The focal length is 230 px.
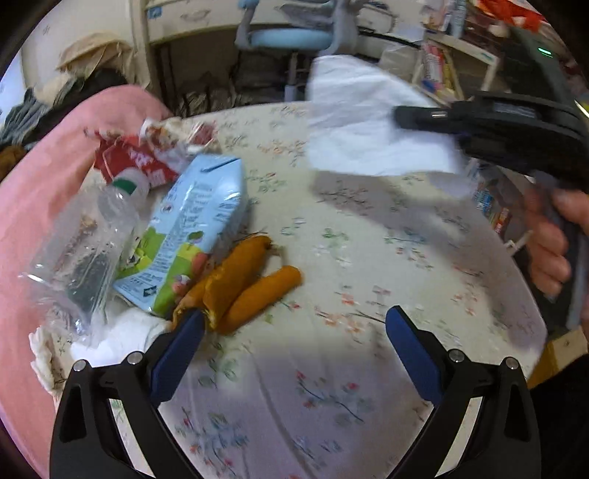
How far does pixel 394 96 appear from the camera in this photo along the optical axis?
4.77 inches

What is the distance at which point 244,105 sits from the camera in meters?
1.107

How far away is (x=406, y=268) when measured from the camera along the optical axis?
16.6 centimetres

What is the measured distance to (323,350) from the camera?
129mm

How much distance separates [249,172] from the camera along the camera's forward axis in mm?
217

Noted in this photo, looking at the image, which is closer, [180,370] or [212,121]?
[180,370]

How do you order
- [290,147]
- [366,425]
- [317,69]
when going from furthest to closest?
[290,147] → [317,69] → [366,425]

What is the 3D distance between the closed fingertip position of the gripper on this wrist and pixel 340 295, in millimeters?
38

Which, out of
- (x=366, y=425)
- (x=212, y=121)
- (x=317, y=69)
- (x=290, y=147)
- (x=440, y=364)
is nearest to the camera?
(x=440, y=364)

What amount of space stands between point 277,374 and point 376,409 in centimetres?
6.7

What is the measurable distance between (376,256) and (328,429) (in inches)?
5.12

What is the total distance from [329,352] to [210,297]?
0.079 m

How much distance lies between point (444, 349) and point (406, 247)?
123 millimetres

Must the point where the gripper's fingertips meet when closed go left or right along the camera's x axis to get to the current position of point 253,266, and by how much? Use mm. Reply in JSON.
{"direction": "left", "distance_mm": 27}

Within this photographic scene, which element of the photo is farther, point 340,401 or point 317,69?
point 317,69

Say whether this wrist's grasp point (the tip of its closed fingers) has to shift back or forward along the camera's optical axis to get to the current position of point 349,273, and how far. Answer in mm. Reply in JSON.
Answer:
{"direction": "forward", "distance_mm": 31}

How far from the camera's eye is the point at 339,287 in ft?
0.508

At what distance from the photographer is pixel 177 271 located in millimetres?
128

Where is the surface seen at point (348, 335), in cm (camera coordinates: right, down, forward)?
(3.4, 5.6, 13.5)

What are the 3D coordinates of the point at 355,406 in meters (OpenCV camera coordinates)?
(0.036, 0.095, 0.108)

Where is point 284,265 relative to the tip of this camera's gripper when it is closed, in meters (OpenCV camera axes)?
(-0.007, -0.022, 0.031)

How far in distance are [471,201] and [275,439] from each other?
32.4 centimetres

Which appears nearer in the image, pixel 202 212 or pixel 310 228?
pixel 202 212

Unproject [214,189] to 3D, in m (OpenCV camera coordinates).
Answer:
(-0.060, -0.043, 0.158)

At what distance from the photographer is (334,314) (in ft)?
0.470

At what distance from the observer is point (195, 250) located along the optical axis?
13.5cm

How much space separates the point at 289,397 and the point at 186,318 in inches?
2.92
